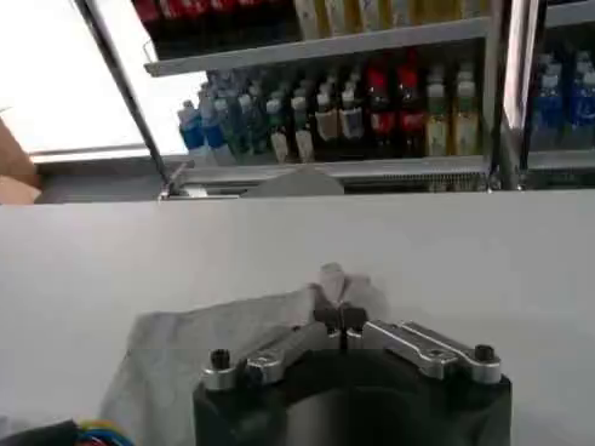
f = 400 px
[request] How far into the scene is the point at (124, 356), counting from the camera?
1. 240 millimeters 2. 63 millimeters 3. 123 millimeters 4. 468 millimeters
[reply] 1. 240 millimeters
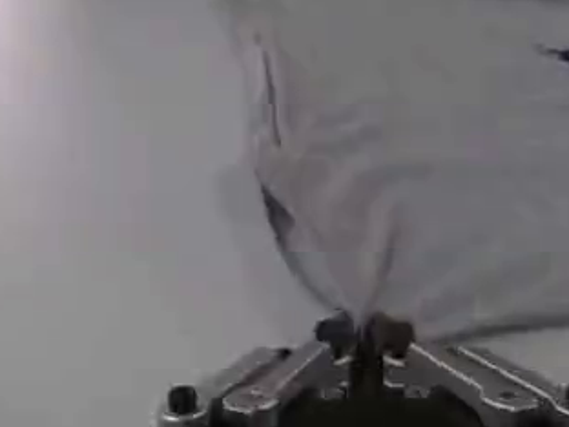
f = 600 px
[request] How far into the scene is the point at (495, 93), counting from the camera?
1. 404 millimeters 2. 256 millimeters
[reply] 1. 404 millimeters
